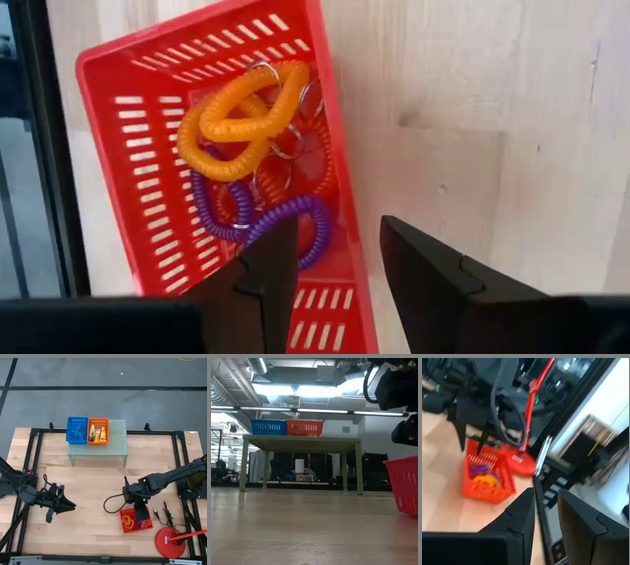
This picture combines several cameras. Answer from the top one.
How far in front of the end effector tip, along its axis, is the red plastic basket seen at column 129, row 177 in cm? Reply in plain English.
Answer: Along the gripper's pointing direction, the red plastic basket seen at column 129, row 177 lies ahead of the fingertips by 4.5 cm.
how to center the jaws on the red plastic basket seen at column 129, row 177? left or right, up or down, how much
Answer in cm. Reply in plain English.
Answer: The end effector points straight at the red plastic basket seen at column 129, row 177 after shifting 9.8 cm left and 0.2 cm up.
